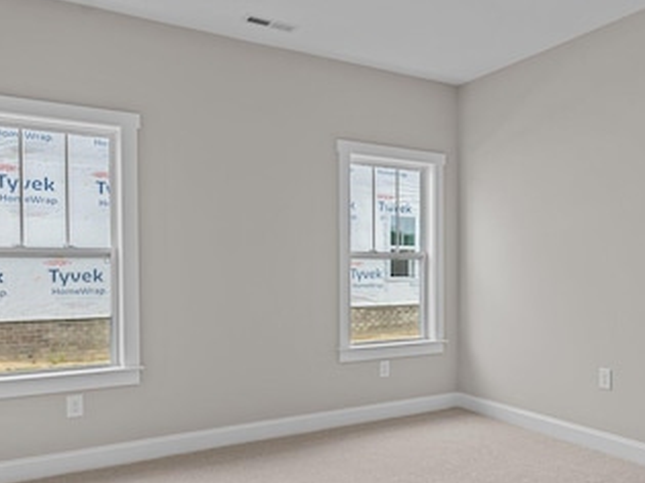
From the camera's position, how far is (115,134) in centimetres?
399

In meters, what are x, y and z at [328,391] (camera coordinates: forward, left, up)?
(4.58, -0.07, -1.11)

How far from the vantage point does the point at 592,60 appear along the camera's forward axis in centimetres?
391

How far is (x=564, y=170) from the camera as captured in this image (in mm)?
4129

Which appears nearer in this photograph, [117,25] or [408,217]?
[117,25]

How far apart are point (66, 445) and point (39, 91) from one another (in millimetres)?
2005

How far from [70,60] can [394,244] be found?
2.51 meters

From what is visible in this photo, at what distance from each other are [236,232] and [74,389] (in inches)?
52.9

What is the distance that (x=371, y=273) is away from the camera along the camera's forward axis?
4892 mm

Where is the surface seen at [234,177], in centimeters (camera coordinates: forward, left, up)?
(431, 55, 42)

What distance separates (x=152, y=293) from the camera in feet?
13.2

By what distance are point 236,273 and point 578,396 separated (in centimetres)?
242

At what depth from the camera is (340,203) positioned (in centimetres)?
465

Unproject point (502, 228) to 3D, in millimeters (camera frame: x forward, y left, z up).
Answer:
(4665, -1392, 101)

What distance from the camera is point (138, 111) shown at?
4.04 m

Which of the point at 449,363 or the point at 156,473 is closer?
the point at 156,473

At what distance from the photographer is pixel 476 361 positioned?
493 centimetres

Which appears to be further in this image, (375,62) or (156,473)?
(375,62)

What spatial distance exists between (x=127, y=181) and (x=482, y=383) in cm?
298

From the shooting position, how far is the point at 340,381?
15.2 ft

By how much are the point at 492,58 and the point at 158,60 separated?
89.4 inches
